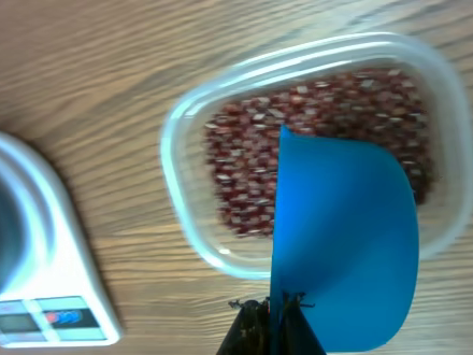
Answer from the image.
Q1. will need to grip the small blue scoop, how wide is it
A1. 0.04 m

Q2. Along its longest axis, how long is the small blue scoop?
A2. 0.07 m

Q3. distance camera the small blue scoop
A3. 0.10 m

